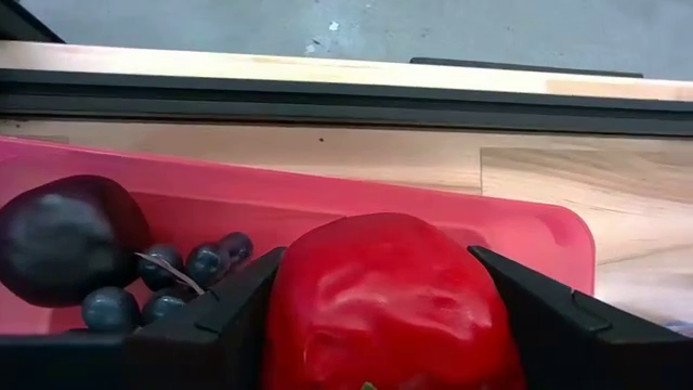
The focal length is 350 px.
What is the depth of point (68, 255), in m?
0.129
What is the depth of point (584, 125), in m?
0.209
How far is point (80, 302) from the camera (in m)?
0.136
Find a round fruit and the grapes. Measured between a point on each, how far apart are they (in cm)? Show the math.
Round fruit: pixel (66, 238), depth ≈ 13.0 cm
Grapes: pixel (162, 283), depth ≈ 14.3 cm
Offset in the image plane ≈ 3.6 cm
Depth offset = 14.3 - 13.0 = 1.3 cm
Distance = sqrt(offset in the image plane^2 + depth offset^2) = sqrt(3.6^2 + 1.3^2) = 3.8 cm
